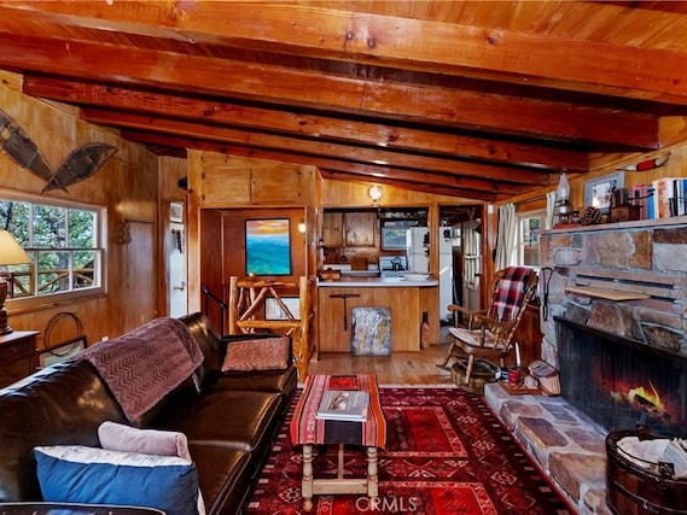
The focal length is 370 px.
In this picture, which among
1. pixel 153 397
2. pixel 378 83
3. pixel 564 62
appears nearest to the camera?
pixel 564 62

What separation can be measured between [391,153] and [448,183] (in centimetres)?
103

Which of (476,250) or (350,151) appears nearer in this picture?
(350,151)

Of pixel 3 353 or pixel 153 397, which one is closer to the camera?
pixel 153 397

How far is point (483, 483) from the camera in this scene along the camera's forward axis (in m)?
2.15

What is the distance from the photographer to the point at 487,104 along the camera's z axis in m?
2.38

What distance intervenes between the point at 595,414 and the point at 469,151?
2148 mm

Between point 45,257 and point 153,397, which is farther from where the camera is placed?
point 45,257

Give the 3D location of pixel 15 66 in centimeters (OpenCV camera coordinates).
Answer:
(-254, -148, 288)

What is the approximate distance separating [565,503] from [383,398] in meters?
1.64

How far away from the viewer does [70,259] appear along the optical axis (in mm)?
4211

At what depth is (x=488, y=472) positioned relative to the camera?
225 centimetres

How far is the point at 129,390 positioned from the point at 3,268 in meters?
2.58

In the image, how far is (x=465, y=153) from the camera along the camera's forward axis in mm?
3045

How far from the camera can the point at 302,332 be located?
13.1 ft

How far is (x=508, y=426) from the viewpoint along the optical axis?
2.67 meters

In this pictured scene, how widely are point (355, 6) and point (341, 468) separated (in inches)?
94.1

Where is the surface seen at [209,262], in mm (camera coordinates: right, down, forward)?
(-1768, 63, 4870)

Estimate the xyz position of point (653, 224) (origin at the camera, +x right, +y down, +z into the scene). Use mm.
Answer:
(1731, -182, 2007)

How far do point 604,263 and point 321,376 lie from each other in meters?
2.14

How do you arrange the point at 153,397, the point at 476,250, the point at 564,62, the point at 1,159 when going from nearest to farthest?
the point at 564,62
the point at 153,397
the point at 1,159
the point at 476,250

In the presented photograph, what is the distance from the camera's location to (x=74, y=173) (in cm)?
414

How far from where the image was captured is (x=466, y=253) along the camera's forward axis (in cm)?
716
